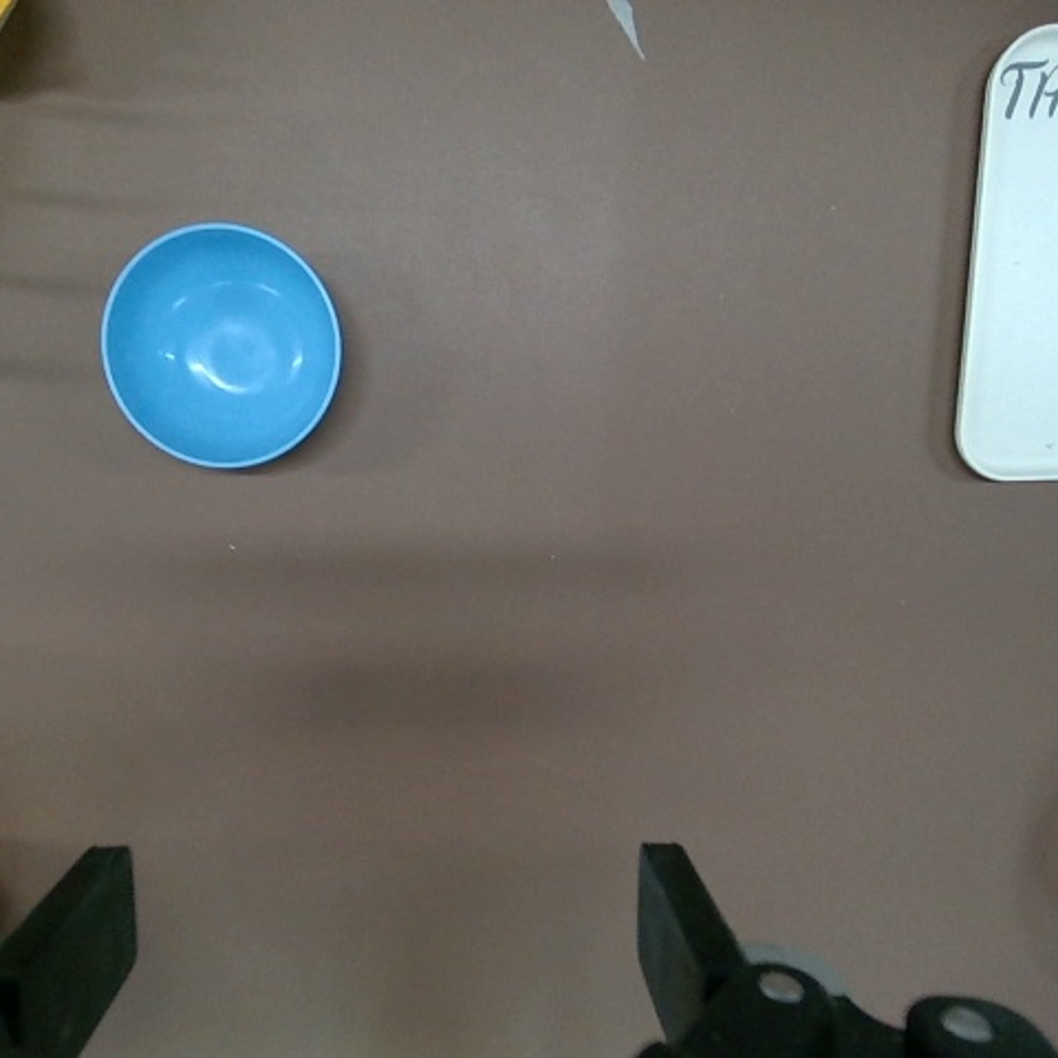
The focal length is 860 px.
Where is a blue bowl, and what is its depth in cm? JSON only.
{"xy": [223, 351], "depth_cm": 52.0}
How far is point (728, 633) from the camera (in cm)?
56.5
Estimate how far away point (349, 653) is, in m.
0.566
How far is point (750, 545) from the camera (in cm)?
55.4
